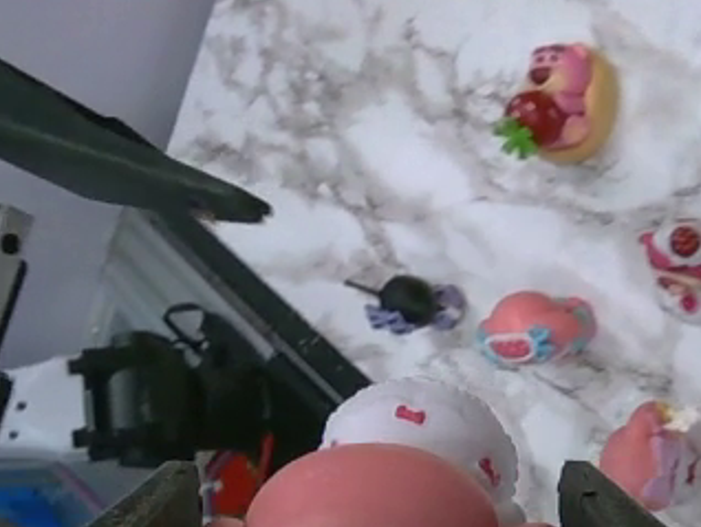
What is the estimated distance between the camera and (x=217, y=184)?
19.5 centimetres

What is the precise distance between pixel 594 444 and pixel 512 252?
12.3cm

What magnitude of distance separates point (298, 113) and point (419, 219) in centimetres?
16.2

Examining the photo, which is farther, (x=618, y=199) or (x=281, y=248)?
(x=281, y=248)

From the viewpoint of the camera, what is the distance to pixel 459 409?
0.501 feet

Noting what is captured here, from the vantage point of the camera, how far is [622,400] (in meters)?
0.44

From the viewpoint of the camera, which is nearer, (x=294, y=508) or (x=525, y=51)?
(x=294, y=508)

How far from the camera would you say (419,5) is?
23.30 inches

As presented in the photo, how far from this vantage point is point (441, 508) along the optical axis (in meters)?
0.12

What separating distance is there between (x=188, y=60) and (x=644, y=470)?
60.2 centimetres

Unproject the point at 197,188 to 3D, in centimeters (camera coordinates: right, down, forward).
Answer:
(-3.3, -1.6, 19.4)

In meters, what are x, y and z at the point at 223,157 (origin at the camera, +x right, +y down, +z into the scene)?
(-0.105, -0.087, 0.751)

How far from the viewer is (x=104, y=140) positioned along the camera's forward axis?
0.20 metres

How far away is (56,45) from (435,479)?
2.359 feet

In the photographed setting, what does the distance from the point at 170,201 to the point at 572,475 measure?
0.12 m

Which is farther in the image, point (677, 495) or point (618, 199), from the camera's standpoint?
point (618, 199)

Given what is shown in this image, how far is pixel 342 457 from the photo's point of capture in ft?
0.41

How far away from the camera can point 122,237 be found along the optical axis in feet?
2.86

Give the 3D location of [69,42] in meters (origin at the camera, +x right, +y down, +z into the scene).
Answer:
(-0.233, -0.181, 0.764)

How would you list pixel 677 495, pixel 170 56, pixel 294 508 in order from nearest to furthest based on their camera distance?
pixel 294 508 → pixel 677 495 → pixel 170 56

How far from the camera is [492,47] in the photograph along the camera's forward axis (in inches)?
21.19

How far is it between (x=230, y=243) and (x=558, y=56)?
0.35 meters

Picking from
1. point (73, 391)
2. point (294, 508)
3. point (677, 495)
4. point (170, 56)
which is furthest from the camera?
point (170, 56)
